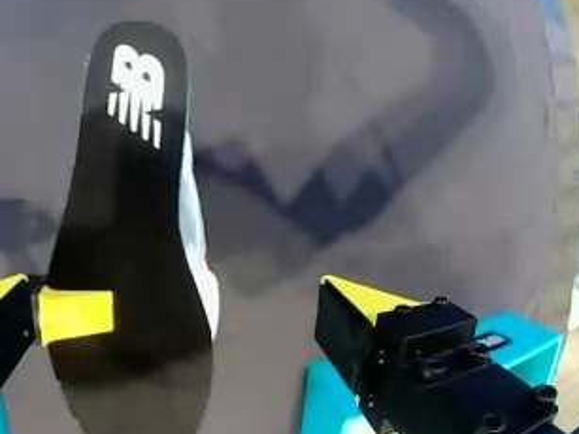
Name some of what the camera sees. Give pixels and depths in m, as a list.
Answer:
- insole (136,234): 0.190 m

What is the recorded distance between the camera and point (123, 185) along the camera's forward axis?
0.19 meters

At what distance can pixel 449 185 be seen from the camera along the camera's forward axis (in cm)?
54.2

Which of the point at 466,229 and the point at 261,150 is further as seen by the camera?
the point at 466,229

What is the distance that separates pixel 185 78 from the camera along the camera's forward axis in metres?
0.21

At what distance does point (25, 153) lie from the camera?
384 mm

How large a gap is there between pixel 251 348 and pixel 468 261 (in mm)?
339

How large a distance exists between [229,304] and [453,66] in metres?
0.45

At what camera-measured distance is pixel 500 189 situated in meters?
0.57

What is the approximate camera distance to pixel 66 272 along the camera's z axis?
0.17 m

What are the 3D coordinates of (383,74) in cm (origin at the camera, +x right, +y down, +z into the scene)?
(13.1, -17.8, 49.5)

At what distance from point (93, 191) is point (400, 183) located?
41.8 centimetres

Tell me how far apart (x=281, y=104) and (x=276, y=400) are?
38.8cm

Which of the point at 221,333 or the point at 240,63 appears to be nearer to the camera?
the point at 240,63

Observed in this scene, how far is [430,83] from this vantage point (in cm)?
51.8

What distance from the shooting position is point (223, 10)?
42.7 cm

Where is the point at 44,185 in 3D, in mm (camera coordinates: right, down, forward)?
(-278, -27, 395)

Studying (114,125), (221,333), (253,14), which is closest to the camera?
(114,125)
